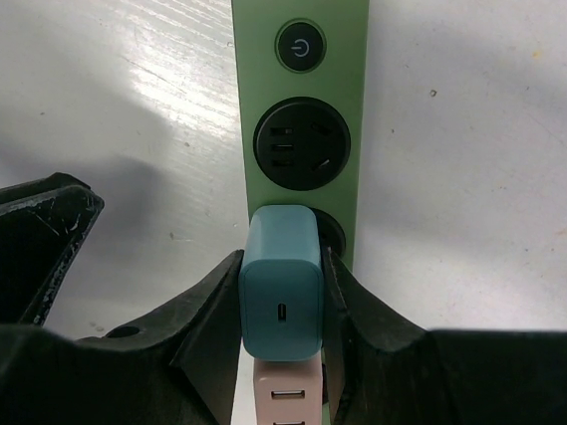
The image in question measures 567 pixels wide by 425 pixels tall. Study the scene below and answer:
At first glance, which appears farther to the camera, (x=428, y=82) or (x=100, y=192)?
(x=100, y=192)

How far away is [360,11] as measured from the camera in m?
0.123

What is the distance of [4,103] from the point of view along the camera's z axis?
171 millimetres

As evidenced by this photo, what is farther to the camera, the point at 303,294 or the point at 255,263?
the point at 255,263

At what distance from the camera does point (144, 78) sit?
0.164m

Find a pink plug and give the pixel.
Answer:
(289,412)

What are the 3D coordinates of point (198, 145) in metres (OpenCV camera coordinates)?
(-0.038, -0.030, 0.177)

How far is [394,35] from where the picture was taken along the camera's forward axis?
0.153 meters

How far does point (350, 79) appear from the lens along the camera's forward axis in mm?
133

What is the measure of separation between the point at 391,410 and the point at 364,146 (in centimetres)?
15.5

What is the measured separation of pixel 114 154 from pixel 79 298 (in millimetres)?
94

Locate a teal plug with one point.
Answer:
(281, 298)

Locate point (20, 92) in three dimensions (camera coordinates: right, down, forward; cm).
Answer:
(-11.2, -5.2, 16.9)

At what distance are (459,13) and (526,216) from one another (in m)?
0.103

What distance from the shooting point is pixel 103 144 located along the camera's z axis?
0.587 ft

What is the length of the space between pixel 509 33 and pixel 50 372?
0.595 ft

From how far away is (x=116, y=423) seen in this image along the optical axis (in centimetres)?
3.0

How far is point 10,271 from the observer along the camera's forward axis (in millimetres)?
124

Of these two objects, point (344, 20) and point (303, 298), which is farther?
point (344, 20)
